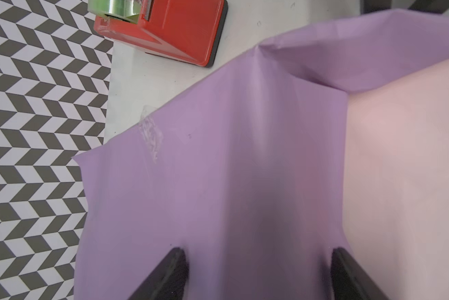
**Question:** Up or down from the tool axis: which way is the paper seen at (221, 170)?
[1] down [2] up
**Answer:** 2

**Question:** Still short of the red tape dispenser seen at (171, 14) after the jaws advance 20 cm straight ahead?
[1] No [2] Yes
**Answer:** 1

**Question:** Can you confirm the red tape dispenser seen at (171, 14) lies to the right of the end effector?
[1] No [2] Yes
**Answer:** 1

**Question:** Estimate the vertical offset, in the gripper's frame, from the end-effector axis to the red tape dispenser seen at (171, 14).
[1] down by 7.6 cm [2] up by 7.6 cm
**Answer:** 2

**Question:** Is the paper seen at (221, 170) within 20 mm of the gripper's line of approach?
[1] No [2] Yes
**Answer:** 1

